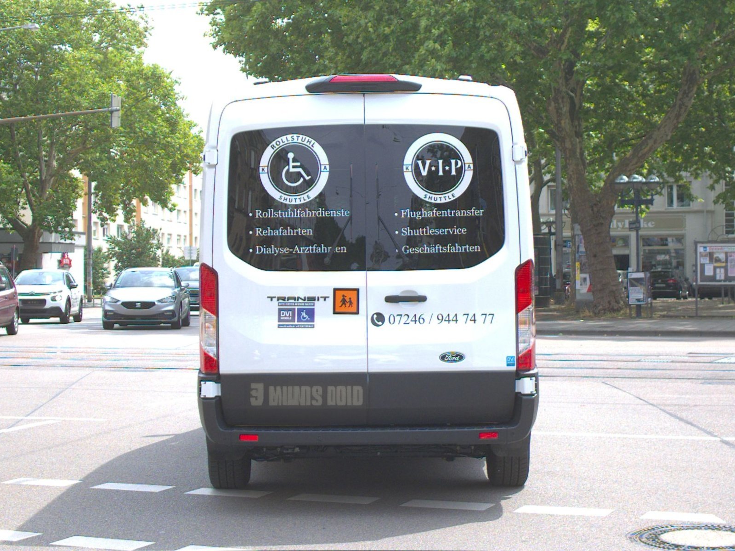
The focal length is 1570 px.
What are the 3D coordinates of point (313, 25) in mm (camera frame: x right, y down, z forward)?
(-1441, -6550, 41495)

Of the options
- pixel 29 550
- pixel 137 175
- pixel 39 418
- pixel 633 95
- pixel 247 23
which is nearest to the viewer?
pixel 29 550

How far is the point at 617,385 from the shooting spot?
17.5m

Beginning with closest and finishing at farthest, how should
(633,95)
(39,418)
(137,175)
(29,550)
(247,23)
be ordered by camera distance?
(29,550), (39,418), (247,23), (633,95), (137,175)

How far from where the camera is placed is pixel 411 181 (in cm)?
849

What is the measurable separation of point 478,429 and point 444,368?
38cm

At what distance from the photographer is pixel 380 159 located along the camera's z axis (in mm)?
8684

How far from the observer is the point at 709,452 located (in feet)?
38.7

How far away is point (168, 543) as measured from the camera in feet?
27.3

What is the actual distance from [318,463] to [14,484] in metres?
2.30

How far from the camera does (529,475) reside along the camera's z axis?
9.37 meters

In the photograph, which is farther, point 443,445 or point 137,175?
point 137,175

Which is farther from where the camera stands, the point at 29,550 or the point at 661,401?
the point at 661,401

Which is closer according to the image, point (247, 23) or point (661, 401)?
point (661, 401)

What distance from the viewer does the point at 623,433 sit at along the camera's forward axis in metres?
13.0

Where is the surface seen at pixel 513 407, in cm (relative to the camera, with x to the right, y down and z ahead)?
(80, 71, 859)

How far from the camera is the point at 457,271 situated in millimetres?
8657

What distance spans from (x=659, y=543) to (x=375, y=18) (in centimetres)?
3211

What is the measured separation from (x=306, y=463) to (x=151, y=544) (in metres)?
1.62

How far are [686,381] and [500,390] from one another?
9.56 m

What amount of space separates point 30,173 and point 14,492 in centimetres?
6908

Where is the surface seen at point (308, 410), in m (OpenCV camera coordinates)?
(-0.32, 0.74, 8.67)

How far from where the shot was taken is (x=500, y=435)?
28.4ft
